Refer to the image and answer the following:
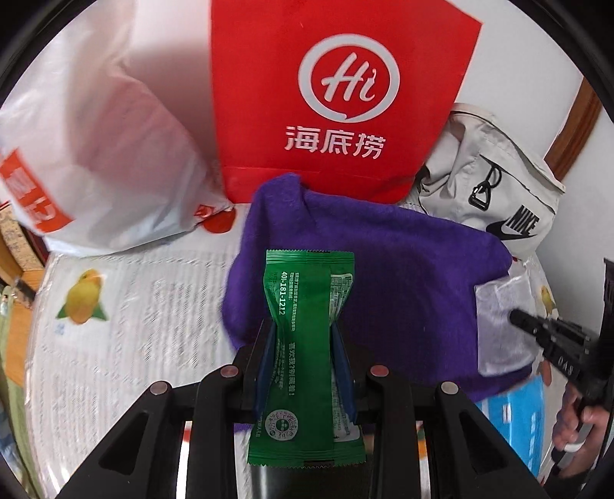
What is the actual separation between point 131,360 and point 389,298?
254 millimetres

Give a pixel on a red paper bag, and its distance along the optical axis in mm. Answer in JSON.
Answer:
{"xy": [333, 96], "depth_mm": 158}

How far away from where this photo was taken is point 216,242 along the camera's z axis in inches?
9.15

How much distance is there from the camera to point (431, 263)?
0.25 m

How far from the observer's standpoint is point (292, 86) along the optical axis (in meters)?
0.15

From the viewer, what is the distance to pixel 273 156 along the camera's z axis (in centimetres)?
21.2

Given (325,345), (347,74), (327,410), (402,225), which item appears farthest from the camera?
(402,225)

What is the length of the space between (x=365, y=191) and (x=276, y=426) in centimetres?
24.6

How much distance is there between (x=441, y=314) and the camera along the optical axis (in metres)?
0.22

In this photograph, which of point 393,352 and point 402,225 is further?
point 402,225

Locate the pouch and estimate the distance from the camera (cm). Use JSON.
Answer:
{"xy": [498, 326], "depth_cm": 20.0}

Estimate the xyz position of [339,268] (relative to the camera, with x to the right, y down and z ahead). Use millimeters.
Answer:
(22, 1, 139)

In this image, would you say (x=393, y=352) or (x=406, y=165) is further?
(x=406, y=165)

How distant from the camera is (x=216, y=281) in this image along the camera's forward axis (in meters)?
0.21

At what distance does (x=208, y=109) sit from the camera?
191 mm

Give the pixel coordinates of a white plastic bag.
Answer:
(99, 153)

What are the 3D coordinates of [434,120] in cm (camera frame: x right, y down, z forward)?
(13.2, -14.6, 17.5)

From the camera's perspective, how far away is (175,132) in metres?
0.16

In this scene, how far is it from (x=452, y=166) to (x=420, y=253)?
124 mm

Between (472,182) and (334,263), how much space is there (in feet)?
0.79

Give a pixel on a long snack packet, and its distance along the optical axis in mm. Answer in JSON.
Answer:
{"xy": [303, 345], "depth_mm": 107}

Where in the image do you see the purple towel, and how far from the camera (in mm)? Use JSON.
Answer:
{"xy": [384, 277], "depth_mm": 235}
